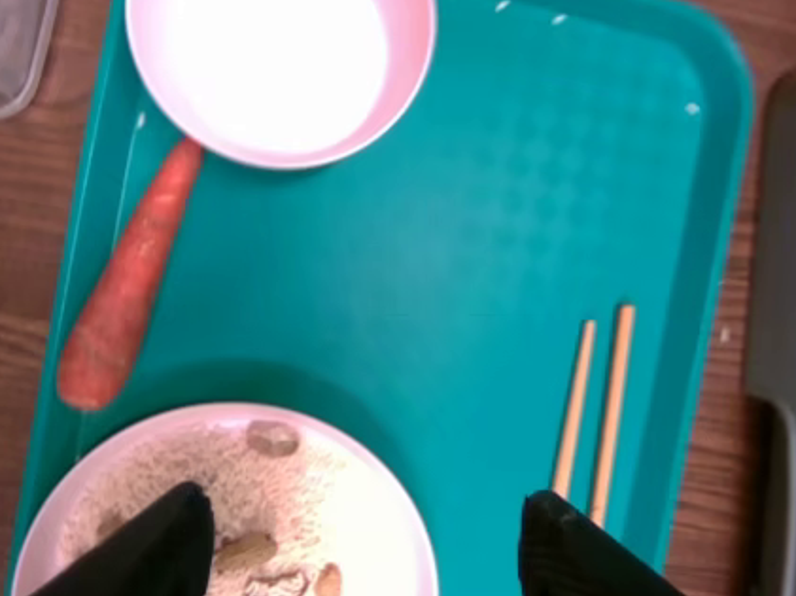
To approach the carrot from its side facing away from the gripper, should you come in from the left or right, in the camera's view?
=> left
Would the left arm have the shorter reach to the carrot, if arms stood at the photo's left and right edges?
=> yes
